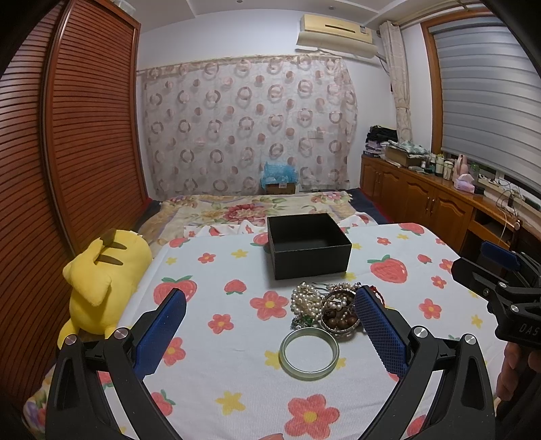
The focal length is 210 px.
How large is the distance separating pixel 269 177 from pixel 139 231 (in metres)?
1.48

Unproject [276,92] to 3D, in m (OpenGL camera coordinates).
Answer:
(0.064, 1.405, -1.792)

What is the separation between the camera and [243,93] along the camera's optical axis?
1763mm

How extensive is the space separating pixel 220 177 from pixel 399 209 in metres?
1.82

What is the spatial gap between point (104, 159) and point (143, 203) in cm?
48.0

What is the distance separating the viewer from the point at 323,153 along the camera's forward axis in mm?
2095

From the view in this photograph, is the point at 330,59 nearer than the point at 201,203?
No

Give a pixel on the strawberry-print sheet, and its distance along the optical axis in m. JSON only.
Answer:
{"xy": [216, 288], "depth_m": 0.324}

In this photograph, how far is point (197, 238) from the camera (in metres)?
0.47

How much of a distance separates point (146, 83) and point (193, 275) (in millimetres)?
2368

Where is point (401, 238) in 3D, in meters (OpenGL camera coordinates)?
(0.316, -0.019, -0.430)

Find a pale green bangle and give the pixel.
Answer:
(309, 353)

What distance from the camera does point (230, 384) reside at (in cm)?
18.0

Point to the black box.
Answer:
[309, 249]

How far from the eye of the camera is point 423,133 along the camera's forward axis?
4.942ft

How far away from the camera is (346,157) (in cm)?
212.3

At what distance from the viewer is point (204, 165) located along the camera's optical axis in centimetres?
205.9

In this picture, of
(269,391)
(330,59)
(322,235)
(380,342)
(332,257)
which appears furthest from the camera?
(330,59)

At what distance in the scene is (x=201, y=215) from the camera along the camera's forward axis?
1.26 meters

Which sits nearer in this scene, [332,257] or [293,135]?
[332,257]

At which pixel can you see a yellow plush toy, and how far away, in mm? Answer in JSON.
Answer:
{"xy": [101, 279], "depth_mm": 410}
